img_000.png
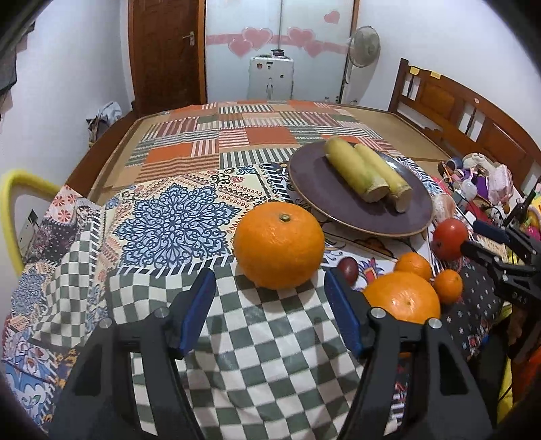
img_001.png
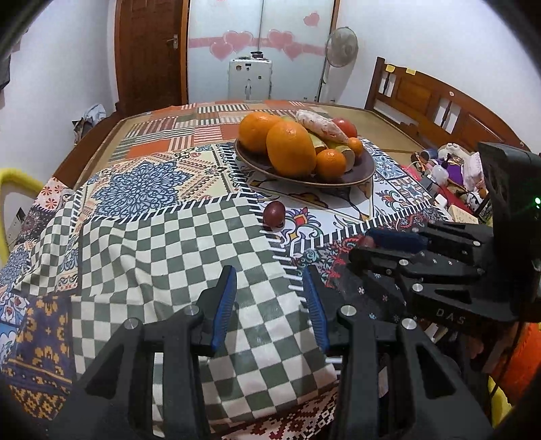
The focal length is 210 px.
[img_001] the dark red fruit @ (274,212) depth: 18.6 cm
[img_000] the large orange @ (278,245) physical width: 6.3 cm
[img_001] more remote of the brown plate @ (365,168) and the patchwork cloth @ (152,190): the brown plate
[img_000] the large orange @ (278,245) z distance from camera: 12.8 cm
